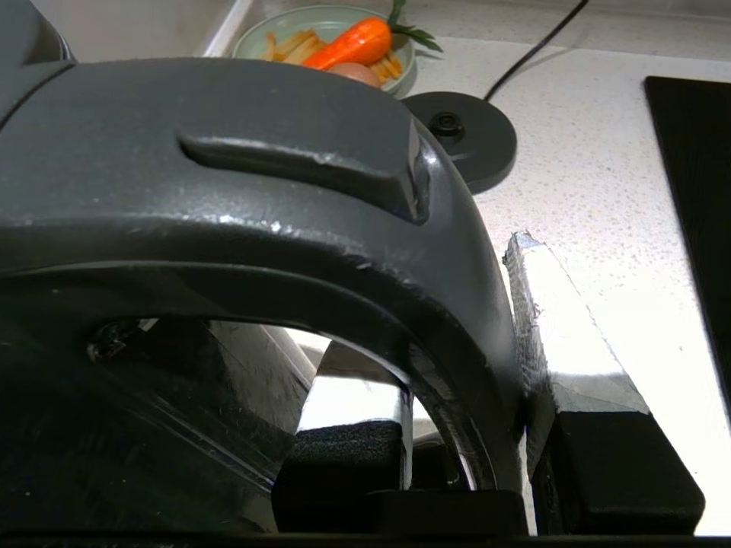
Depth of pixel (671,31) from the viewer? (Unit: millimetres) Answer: 538 millimetres.
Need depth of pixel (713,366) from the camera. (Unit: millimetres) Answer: Roughly 360 millimetres from the viewpoint.
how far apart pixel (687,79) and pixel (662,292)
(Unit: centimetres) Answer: I get 35 centimetres.
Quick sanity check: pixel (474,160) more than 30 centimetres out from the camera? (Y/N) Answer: Y
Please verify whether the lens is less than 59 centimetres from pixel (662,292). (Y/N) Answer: Y
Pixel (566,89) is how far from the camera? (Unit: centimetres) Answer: The camera is 58 centimetres from pixel (566,89).
